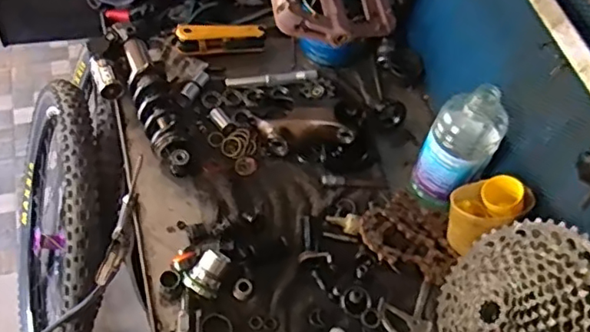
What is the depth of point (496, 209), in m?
0.598
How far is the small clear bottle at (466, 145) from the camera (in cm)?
65.2
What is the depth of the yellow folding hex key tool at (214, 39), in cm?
81.4
